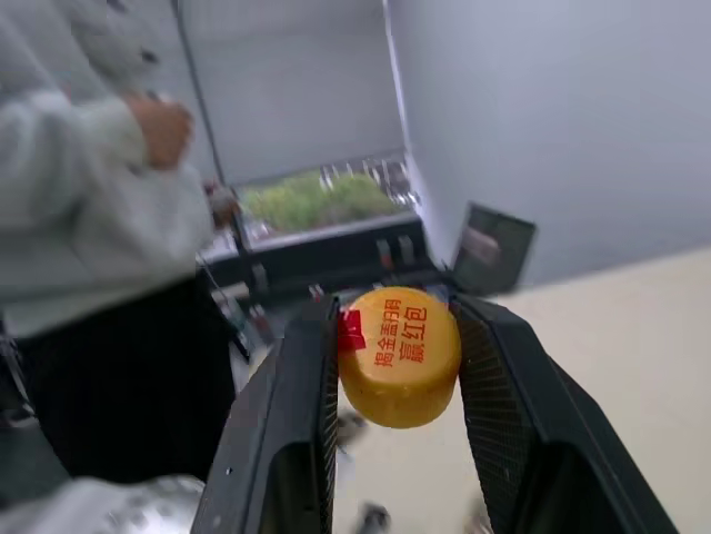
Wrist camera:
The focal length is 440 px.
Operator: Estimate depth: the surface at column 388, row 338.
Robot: 9.2cm
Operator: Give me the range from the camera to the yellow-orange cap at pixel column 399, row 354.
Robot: 8.9cm
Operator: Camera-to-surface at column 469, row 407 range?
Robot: 8.6cm
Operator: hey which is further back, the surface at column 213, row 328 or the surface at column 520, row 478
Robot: the surface at column 213, row 328
